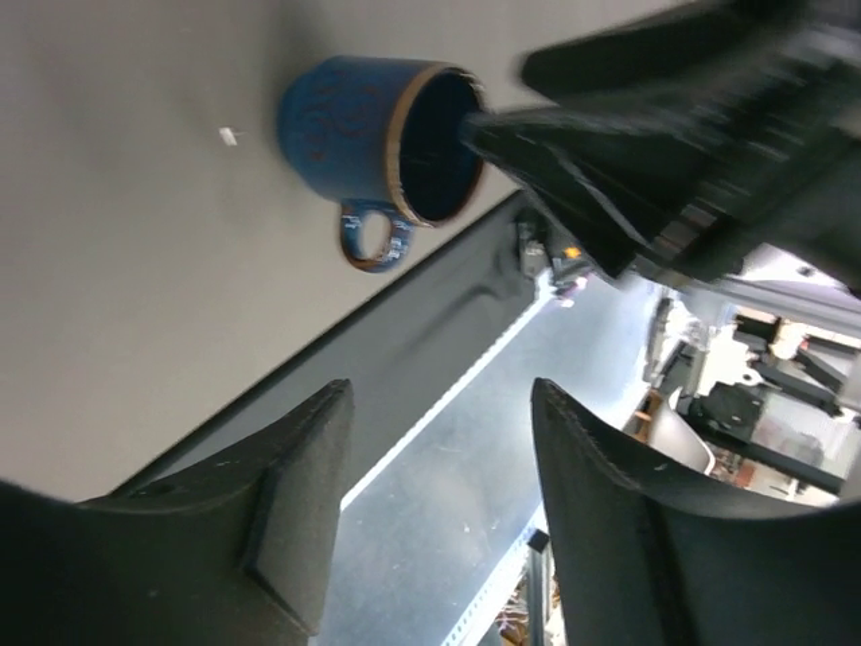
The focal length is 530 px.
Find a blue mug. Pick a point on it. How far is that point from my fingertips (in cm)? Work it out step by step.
Where the fingertips would meet: at (440, 391), depth ≈ 14.9 cm
Blue mug: at (369, 127), depth ≈ 19.3 cm
Forward = object depth - fingertip depth = 19.3 - 14.9 = 4.4 cm
Right of the fingertips ≈ -2.6 cm
Down from the fingertips ≈ -9.1 cm
Total distance = √(forward² + right² + down²) = √(4.4² + (-2.6)² + (-9.1)²) = 10.4 cm
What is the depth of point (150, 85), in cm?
18.8
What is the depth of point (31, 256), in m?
0.177
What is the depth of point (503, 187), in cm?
39.6
